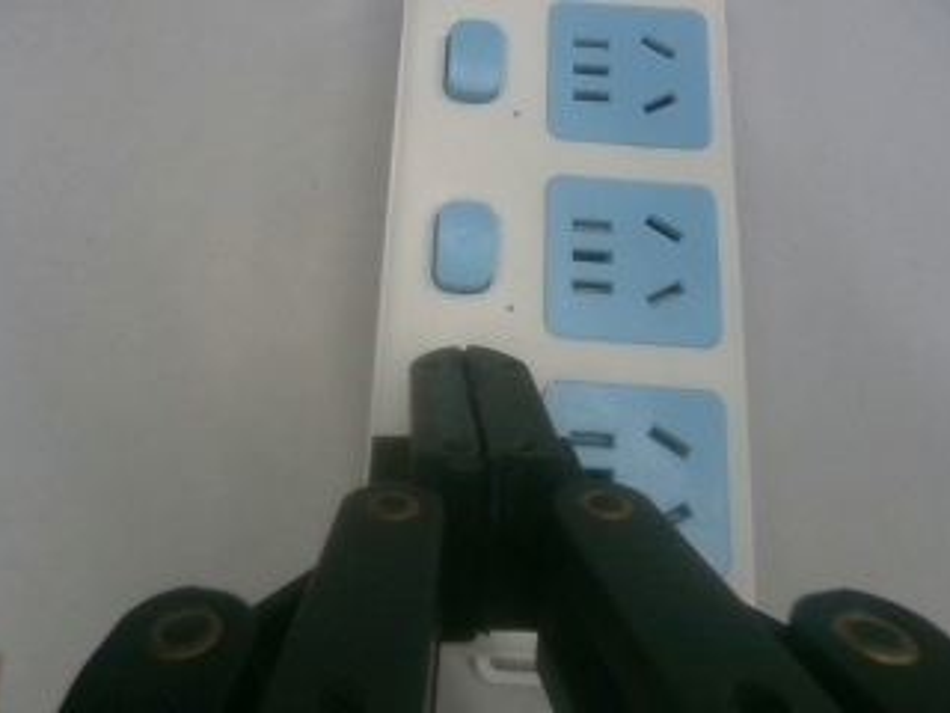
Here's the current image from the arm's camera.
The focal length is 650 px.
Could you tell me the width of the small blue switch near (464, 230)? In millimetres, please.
It measures about 12 millimetres.
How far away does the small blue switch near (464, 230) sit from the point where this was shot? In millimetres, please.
Close to 125 millimetres.
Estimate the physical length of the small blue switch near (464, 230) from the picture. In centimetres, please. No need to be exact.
Best guess, 2 centimetres.
